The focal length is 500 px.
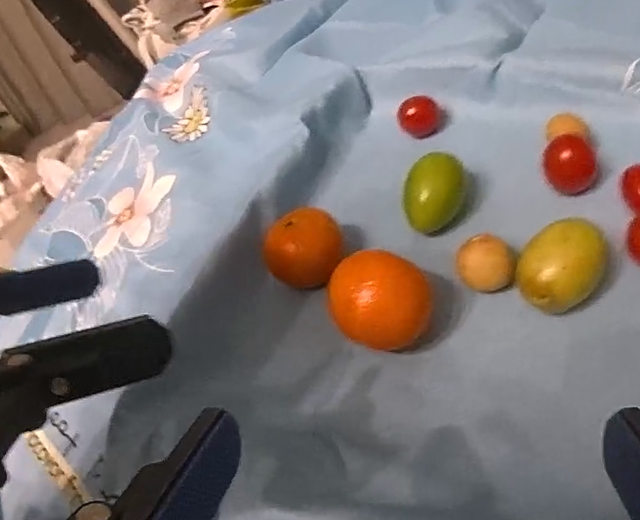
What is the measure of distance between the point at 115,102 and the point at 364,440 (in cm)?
186.4

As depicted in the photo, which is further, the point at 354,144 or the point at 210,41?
the point at 210,41

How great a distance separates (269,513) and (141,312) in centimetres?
18.0

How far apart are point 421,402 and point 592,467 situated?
0.248ft

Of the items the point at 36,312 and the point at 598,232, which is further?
the point at 36,312

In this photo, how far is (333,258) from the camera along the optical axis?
251 mm

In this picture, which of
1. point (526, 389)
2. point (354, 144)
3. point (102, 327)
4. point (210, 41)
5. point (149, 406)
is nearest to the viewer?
point (102, 327)

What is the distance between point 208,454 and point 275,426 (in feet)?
0.422

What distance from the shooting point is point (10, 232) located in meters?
0.795

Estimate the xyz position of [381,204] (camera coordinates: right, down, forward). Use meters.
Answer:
(0.035, -0.032, 0.287)

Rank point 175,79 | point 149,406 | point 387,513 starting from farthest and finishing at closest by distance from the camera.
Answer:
1. point 175,79
2. point 149,406
3. point 387,513

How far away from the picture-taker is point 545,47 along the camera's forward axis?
0.311 m

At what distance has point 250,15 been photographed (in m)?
0.598

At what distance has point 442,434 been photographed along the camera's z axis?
186mm

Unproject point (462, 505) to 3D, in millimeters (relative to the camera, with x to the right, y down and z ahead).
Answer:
(49, 91, 162)

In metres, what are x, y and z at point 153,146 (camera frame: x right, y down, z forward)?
(-0.153, -0.101, 0.426)

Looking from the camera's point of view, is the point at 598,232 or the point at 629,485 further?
the point at 598,232

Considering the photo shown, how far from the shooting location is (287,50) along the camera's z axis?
0.451m

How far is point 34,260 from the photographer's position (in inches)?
16.36

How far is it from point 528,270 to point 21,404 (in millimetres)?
187

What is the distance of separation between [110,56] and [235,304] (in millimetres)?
1307

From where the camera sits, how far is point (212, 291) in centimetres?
26.1

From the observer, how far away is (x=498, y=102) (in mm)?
297
